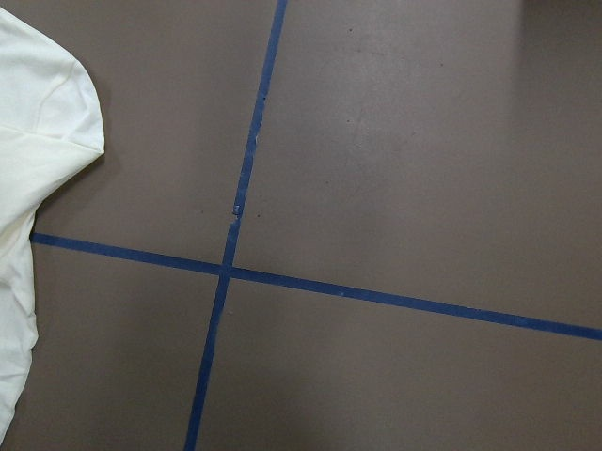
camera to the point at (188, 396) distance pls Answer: roughly 15.4 in
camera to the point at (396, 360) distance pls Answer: roughly 15.7 in
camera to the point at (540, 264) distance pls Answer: roughly 16.3 in
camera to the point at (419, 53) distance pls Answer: roughly 17.5 in
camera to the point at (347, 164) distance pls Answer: roughly 16.8 in
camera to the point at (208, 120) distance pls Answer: roughly 17.0 in
